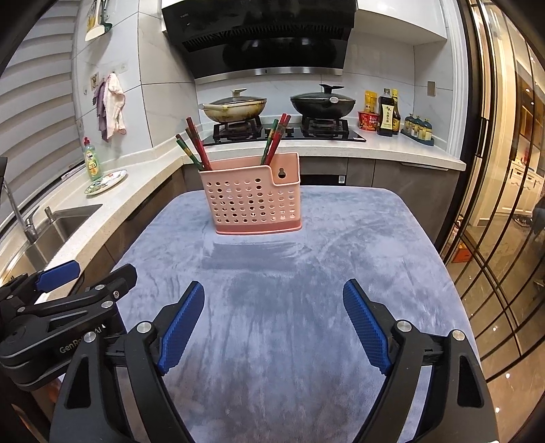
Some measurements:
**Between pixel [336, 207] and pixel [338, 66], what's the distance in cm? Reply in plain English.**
My estimate is 98.8 cm.

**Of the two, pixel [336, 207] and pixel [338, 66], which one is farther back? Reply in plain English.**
The more distant is pixel [338, 66].

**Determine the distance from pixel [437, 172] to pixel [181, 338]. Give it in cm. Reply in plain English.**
Around 108.1 cm.

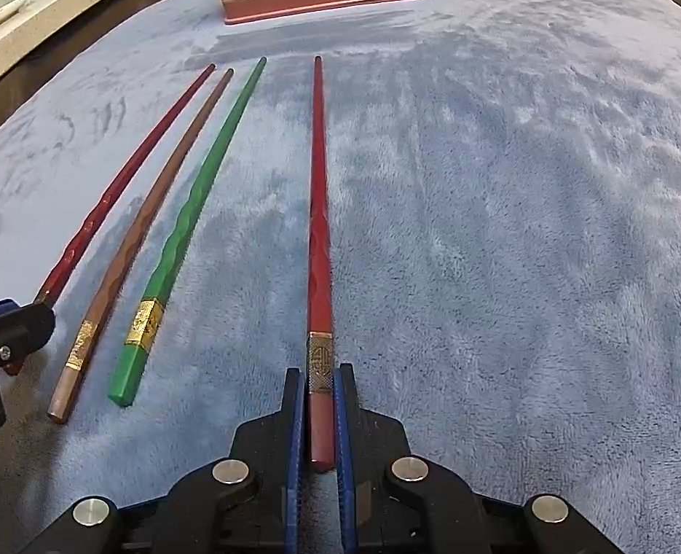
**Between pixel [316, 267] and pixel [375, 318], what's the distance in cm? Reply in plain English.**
My estimate is 2.8 cm.

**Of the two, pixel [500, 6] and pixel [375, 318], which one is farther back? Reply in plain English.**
The more distant is pixel [500, 6].

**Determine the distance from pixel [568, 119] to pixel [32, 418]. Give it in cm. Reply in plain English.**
Around 25.9 cm.

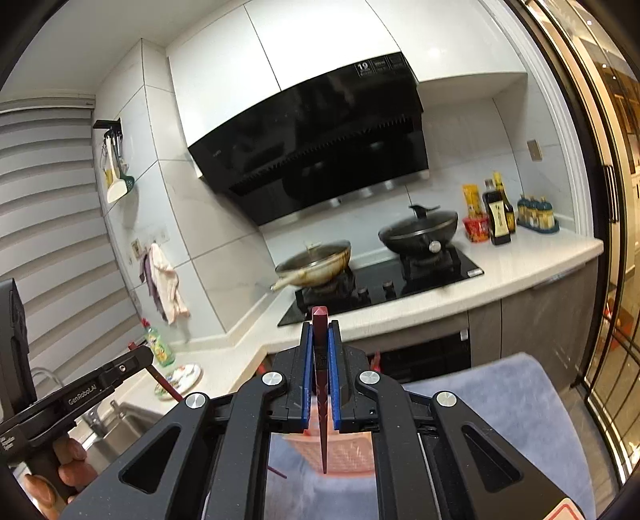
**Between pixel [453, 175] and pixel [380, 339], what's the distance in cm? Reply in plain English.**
My estimate is 87.2 cm.

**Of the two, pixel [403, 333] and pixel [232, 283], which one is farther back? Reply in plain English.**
The more distant is pixel [232, 283].

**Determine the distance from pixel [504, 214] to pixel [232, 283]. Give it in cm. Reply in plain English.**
Around 114.7 cm.

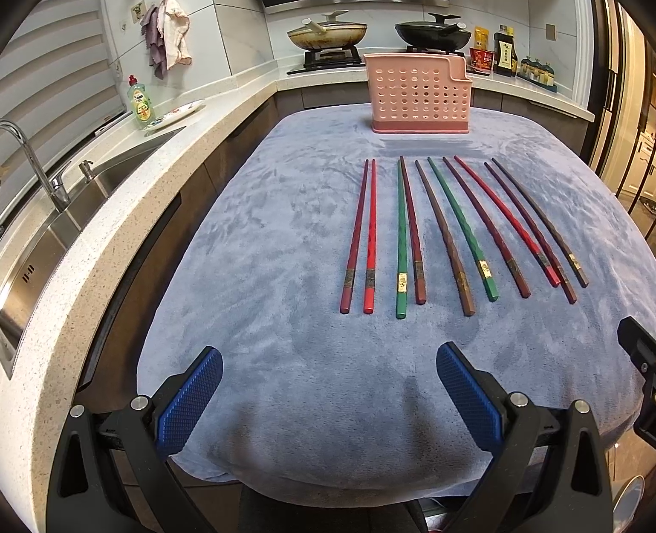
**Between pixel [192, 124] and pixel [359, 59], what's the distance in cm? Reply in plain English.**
My estimate is 73.0 cm.

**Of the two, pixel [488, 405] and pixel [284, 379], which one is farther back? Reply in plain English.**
The more distant is pixel [284, 379].

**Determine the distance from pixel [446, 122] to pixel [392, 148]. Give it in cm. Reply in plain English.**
Around 13.5 cm.

